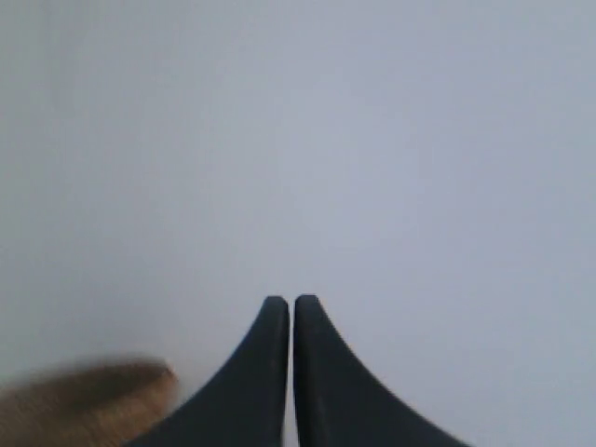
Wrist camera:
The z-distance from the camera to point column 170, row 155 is 53.0 cm.
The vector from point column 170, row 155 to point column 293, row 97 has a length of 15.7 cm.
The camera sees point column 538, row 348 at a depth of 49.2 cm.
